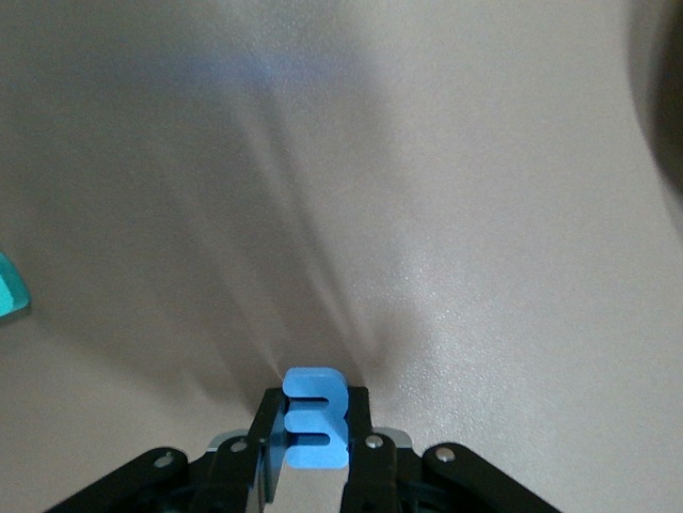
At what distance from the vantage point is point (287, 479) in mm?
162

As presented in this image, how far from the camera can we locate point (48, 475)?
15.8cm

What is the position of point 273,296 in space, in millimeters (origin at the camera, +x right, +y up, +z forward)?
(-26, -14, 154)

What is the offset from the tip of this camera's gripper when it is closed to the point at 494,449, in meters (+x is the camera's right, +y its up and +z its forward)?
(0.071, -0.017, 0.000)

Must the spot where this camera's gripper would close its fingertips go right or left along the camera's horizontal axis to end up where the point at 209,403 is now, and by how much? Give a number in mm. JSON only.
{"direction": "left", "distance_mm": 41}

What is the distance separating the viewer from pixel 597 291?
159 mm

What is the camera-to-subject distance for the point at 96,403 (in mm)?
156

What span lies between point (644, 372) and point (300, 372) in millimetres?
136

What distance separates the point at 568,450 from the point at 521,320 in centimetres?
5.9

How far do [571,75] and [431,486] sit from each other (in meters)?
0.146

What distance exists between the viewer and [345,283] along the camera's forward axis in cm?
15.5

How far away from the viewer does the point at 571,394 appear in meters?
0.163

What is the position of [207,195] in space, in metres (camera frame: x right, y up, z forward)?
(-0.049, 0.023, 0.150)

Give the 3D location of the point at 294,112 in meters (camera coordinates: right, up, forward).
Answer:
(-0.018, 0.052, 0.148)

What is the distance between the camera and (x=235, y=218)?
0.151 meters

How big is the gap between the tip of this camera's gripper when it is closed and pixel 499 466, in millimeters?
78

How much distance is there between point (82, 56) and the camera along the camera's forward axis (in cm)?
14.3

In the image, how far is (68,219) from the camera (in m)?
0.149

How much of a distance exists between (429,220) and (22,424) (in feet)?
0.565

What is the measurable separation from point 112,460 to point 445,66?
194 mm

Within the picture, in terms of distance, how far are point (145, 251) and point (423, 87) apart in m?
0.117

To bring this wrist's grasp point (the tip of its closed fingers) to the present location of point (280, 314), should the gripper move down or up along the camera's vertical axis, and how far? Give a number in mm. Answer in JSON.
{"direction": "up", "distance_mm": 39}
